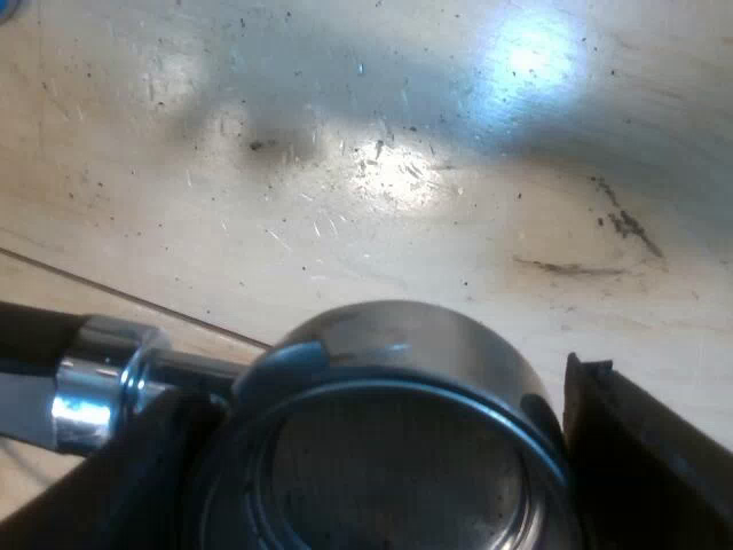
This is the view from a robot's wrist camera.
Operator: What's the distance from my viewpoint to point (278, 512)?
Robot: 120 mm
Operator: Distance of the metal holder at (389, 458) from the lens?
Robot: 119 mm
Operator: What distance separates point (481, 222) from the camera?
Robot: 243 mm
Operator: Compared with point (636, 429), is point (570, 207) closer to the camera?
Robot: no
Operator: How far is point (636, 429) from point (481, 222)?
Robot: 159 mm
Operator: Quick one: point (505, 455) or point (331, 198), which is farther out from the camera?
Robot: point (331, 198)
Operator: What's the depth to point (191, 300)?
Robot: 295 mm
